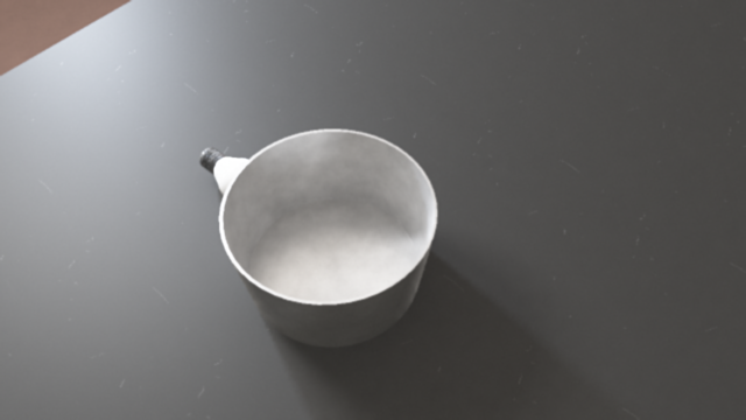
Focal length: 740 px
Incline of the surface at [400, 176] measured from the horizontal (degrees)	84°
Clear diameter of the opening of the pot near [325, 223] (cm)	20.1 centimeters
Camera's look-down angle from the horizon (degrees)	53°
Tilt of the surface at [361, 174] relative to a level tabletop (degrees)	83°
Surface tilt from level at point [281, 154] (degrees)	84°
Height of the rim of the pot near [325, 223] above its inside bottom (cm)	10.0 centimeters
